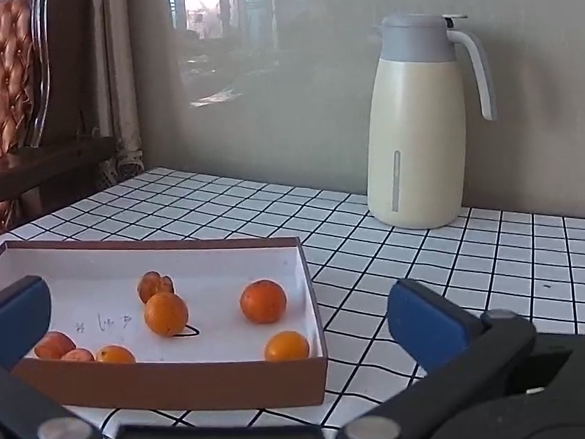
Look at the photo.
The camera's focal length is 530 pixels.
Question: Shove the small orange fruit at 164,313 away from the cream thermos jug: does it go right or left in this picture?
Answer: Left

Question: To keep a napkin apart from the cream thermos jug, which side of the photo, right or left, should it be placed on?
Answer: Left

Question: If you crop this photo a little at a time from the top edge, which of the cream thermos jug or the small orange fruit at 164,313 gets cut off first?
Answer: The cream thermos jug

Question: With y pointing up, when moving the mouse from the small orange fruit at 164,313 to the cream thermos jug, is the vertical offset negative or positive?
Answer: Positive

